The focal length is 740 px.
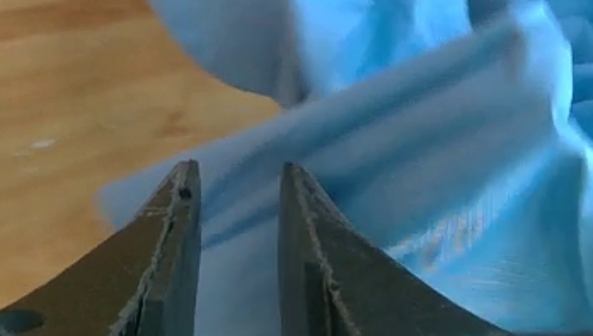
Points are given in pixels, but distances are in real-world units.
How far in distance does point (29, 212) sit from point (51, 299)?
248 mm

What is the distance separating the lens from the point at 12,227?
307 mm

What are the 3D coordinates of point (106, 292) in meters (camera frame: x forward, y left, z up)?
(0.083, 0.021, -0.014)

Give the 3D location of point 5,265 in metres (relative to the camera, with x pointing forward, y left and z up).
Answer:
(0.304, 0.121, -0.040)

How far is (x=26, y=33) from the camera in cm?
31.1

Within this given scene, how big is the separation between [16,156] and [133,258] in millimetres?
237

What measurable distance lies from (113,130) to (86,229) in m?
0.048

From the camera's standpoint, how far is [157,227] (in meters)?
0.106

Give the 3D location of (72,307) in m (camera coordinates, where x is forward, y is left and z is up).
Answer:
(0.078, 0.024, -0.015)

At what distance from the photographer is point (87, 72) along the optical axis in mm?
336

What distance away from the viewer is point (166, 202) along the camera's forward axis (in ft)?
0.387

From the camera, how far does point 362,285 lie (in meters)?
0.089

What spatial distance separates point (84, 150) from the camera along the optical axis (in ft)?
1.094

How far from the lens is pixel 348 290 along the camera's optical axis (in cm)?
8.7

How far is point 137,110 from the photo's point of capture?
0.357 meters
